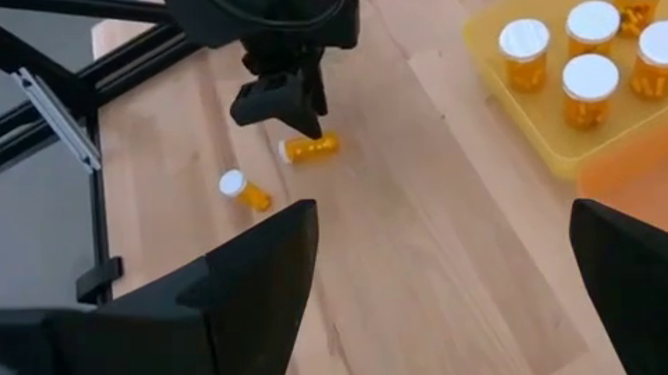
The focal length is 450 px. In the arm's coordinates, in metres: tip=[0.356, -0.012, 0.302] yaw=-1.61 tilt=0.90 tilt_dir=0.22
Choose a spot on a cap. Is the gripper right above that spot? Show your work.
Cap: at (590, 75)
Spot straight below the gripper: (528, 334)
Offset right in the picture: about 0.082 m
Offset up in the picture: about 0.195 m
Picture right, in the arm's axes = (cos(yaw), sin(yaw)) = (cos(-1.61), sin(-1.61)) = (-0.039, -0.999)
Picture up, in the arm's axes = (-sin(yaw), cos(yaw)) = (0.999, -0.039)
Move = offset right * picture right + offset up * picture up = 0.082 * (-0.039, -0.999) + 0.195 * (0.999, -0.039) = (0.192, -0.090) m
New position = tip + move = (0.356, -0.012) + (0.192, -0.090) = (0.548, -0.102) m
Distance to move = sqrt(0.192^2 + (-0.090)^2) = 0.212 m
Lined up (within 0.02 m)? 0.212 >= 0.02, so no
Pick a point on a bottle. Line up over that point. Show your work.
Bottle: at (300, 149)
Spot straight below the gripper: (528, 334)
Offset right in the picture: about -0.217 m
Offset up in the picture: about 0.192 m
Picture right, in the arm's axes = (cos(yaw), sin(yaw)) = (cos(-1.61), sin(-1.61)) = (-0.039, -0.999)
Picture up, in the arm's axes = (-sin(yaw), cos(yaw)) = (0.999, -0.039)
Move = offset right * picture right + offset up * picture up = -0.217 * (-0.039, -0.999) + 0.192 * (0.999, -0.039) = (0.200, 0.209) m
New position = tip + move = (0.356, -0.012) + (0.200, 0.209) = (0.556, 0.197) m
Distance to move = sqrt(0.200^2 + 0.209^2) = 0.289 m
Lined up already (within 0.02 m)? 0.289 >= 0.02, so no
